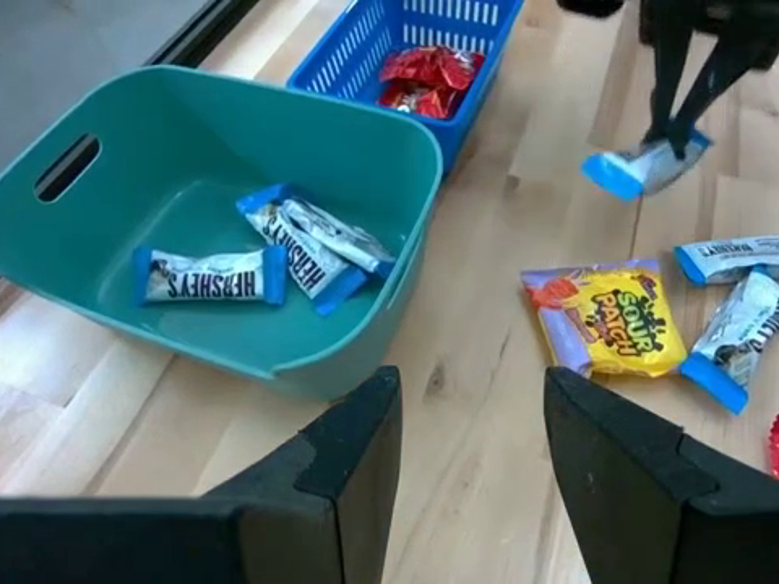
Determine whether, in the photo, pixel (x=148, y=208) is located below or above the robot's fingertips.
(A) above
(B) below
(A)
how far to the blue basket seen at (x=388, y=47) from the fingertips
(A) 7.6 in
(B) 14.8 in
(B)
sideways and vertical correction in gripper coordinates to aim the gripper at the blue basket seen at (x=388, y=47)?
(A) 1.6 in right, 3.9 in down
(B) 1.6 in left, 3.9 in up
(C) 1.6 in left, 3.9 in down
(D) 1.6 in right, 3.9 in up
(B)
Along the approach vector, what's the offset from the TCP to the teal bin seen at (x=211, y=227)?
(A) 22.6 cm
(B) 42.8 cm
(A)
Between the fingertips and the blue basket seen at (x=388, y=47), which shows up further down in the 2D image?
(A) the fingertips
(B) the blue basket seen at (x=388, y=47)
(A)
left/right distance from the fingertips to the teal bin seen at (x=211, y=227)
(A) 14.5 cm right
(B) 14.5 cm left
(B)
